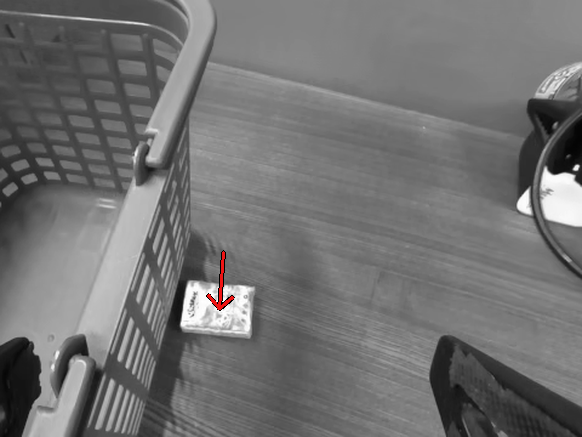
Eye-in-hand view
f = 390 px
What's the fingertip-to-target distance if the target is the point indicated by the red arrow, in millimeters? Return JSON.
{"estimate_mm": 319}
